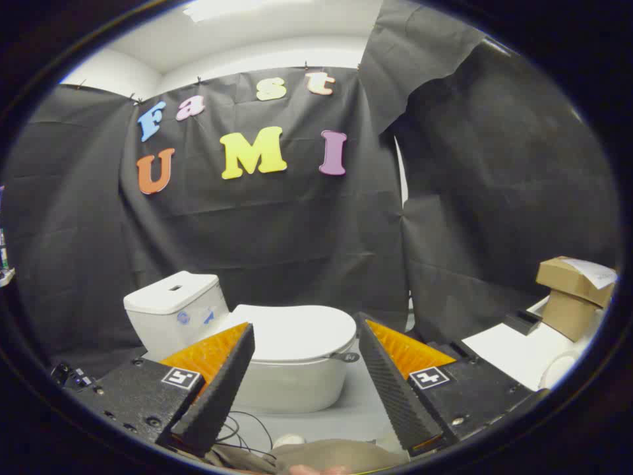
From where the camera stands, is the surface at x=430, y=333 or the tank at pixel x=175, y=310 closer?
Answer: tank at pixel x=175, y=310
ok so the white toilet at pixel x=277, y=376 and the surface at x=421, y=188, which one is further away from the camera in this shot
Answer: surface at x=421, y=188
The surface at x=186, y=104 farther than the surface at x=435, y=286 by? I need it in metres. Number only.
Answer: 0.288
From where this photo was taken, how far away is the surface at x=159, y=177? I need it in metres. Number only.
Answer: 1.100
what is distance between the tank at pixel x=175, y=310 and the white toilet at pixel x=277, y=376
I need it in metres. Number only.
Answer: 0.326
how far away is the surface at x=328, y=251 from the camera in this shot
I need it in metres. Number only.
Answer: 1.210
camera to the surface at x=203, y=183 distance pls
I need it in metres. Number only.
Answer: 1.118
